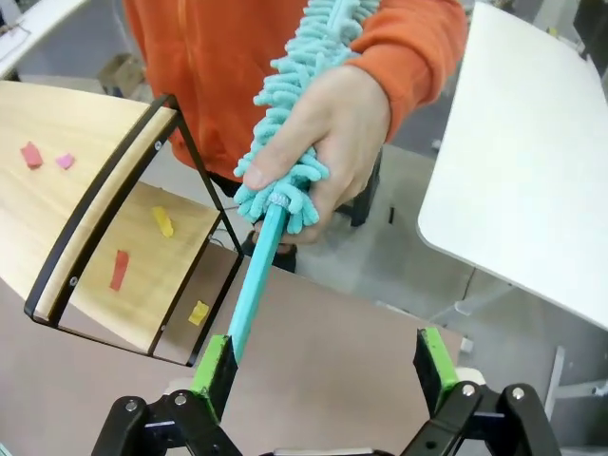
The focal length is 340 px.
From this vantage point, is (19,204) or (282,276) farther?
(282,276)

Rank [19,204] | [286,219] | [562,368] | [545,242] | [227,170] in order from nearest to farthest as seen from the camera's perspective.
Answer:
[286,219]
[19,204]
[545,242]
[227,170]
[562,368]

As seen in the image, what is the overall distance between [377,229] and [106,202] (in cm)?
137.5

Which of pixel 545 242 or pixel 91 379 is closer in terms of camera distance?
pixel 91 379

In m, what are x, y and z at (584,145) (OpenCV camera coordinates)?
(0.793, -0.253, 0.704)

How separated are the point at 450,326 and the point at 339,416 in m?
1.002

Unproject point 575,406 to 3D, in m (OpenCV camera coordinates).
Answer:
(1.312, 0.820, 1.116)

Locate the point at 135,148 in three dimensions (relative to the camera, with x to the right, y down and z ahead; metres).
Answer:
(-0.136, -0.071, 0.250)

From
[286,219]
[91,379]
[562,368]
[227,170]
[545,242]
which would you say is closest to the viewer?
[286,219]

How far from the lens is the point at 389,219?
1.534 meters

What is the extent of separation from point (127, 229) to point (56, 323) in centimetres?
23.7

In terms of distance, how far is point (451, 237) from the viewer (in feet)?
1.936

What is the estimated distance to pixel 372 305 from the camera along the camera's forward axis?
1.767 feet

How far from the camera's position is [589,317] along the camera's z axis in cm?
51.2

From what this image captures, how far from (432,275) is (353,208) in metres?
0.454

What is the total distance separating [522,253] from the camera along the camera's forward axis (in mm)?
573

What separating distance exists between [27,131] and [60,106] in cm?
4.7

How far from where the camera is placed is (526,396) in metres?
0.078

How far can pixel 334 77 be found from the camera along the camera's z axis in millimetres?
202

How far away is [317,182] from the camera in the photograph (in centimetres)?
20.0

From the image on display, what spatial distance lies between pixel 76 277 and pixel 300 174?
0.591 ft

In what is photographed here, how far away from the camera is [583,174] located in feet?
2.155

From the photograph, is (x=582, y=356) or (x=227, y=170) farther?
(x=582, y=356)
